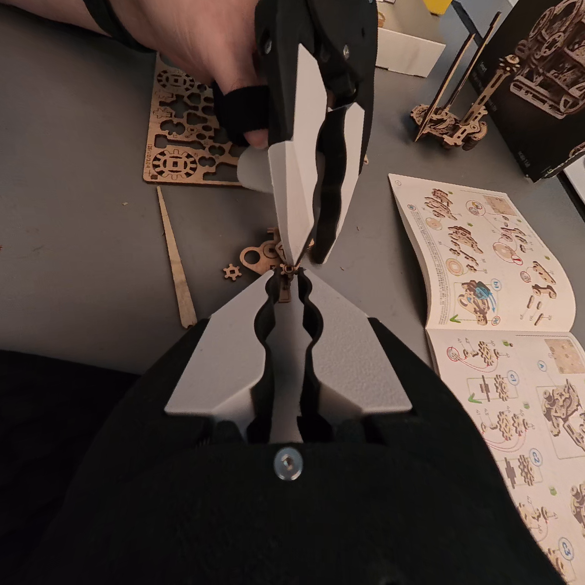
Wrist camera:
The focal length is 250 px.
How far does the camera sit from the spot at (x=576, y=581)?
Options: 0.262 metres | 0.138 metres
0.138 metres
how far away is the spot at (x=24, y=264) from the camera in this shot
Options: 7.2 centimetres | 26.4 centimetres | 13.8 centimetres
13.8 centimetres
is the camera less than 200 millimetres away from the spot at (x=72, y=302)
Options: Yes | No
Yes
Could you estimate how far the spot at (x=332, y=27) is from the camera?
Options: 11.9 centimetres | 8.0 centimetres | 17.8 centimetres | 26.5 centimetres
11.9 centimetres
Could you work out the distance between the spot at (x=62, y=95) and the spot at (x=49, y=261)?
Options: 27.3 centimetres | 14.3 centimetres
14.3 centimetres
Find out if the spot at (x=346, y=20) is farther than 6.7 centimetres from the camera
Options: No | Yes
Yes
